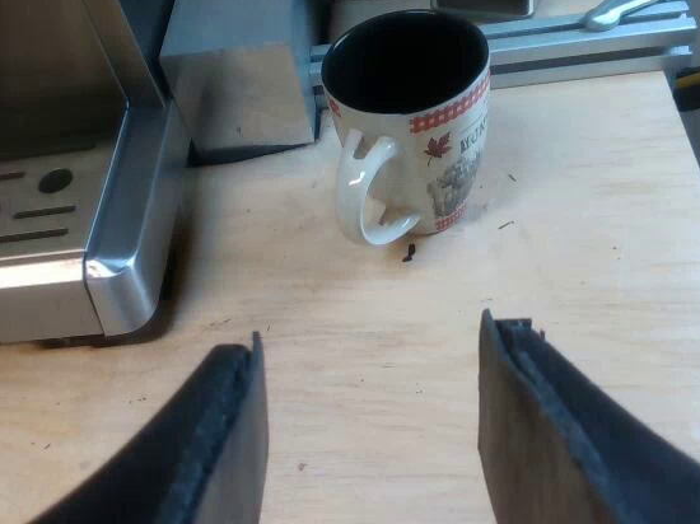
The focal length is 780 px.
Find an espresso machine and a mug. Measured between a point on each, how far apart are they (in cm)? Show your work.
Espresso machine: at (63, 141), depth ≈ 46.1 cm
Mug: at (405, 75), depth ≈ 42.5 cm
Gap across the image ≈ 20.2 cm
Depth gap = 46.1 − 42.5 = 3.6 cm
Straight-line distance = √(gap across the image² + depth gap²) = √(20.2² + 3.6²) = 20.5 cm
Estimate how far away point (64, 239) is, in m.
0.405
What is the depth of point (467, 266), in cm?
42.2
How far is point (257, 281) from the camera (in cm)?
44.1
